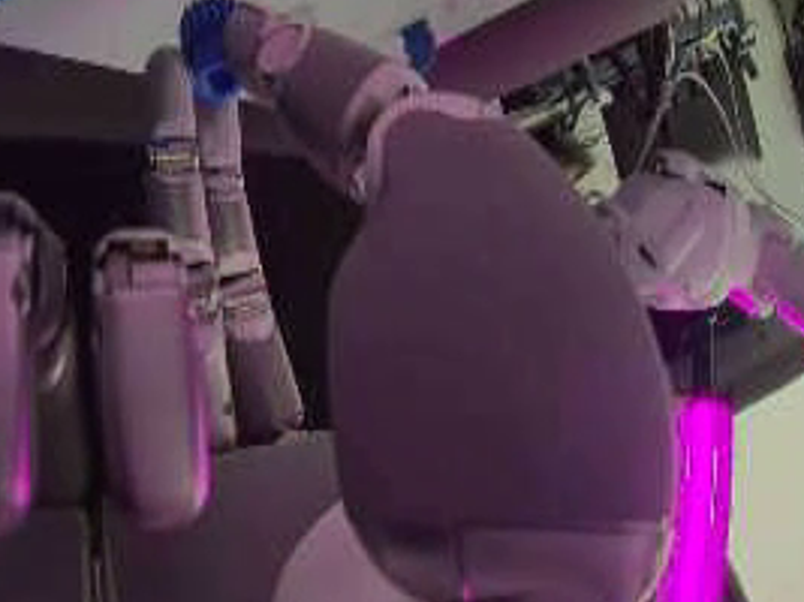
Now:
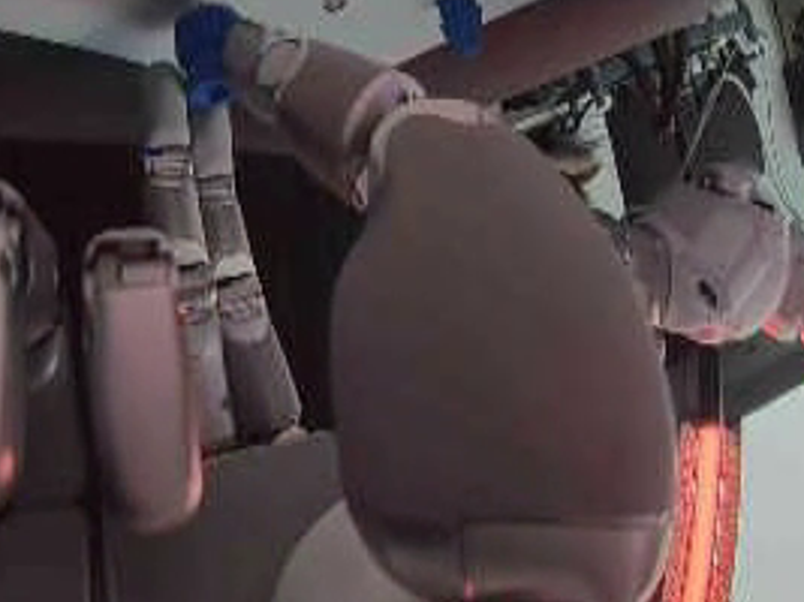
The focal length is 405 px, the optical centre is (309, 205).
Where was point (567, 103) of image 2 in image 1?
[566, 101]
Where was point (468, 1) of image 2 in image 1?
[422, 31]
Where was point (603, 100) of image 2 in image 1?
[600, 97]
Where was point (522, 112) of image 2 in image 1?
[523, 111]
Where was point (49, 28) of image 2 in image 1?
[140, 67]
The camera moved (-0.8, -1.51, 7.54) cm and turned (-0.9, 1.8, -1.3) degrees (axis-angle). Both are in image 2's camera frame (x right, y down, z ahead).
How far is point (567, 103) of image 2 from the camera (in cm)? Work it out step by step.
Same point in image 1: (566, 101)
Lens distortion: too large to triangulate
Depth by eye: about 132.3 cm
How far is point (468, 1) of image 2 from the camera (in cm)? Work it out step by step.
Same point in image 1: (422, 31)
Lens distortion: too large to triangulate
Depth by eye: about 17.3 cm
